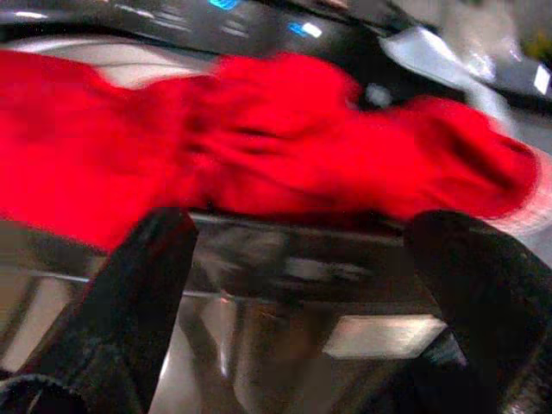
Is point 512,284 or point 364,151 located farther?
point 364,151

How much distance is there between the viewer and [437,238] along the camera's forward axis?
86mm

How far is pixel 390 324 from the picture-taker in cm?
27.7

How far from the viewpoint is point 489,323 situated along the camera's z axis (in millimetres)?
70

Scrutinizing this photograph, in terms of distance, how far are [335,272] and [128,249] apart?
0.149 metres

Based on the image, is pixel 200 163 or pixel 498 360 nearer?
pixel 498 360

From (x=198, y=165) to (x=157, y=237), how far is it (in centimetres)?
9.3

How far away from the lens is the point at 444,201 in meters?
0.172

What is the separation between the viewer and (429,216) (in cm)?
9.1

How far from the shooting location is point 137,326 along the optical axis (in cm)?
6.3

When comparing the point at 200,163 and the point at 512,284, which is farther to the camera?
the point at 200,163

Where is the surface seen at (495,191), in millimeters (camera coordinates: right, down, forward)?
(105, -5, 166)

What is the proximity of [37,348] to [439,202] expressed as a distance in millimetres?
168

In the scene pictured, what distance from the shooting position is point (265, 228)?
166mm

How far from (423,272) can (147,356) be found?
71 millimetres

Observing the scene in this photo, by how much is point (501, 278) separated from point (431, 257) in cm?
2.2

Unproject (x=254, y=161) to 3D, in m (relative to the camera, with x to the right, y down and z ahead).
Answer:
(-0.010, -0.019, 0.162)

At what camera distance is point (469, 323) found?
0.247ft

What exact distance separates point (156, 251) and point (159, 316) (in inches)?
0.53

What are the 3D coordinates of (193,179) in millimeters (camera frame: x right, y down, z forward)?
(-40, -11, 167)

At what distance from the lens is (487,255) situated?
72 mm
